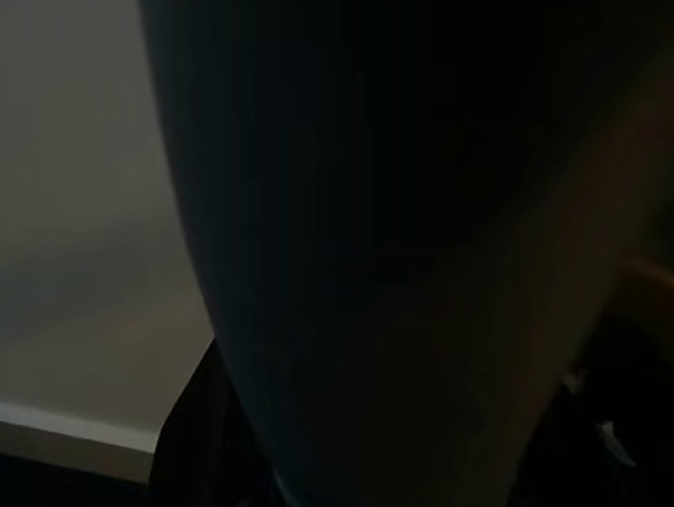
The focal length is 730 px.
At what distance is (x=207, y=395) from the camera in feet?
0.25

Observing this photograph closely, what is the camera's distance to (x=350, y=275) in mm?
48

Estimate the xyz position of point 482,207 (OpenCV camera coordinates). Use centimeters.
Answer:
(0.9, -0.3, 4.4)

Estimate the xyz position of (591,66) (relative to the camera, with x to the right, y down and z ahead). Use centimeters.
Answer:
(1.4, -1.0, 3.9)

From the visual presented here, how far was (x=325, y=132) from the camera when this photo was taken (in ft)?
0.14

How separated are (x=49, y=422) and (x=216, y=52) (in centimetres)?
77.4

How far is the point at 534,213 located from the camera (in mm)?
44

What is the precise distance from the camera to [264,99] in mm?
43

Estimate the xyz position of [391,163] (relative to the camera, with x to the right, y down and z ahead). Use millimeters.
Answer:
(3, -5, 42)

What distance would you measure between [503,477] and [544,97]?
0.04m

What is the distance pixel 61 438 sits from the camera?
2.466 feet

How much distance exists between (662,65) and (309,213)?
0.073 ft

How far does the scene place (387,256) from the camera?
46 mm

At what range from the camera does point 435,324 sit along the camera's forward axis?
49mm

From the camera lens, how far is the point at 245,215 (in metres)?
0.05
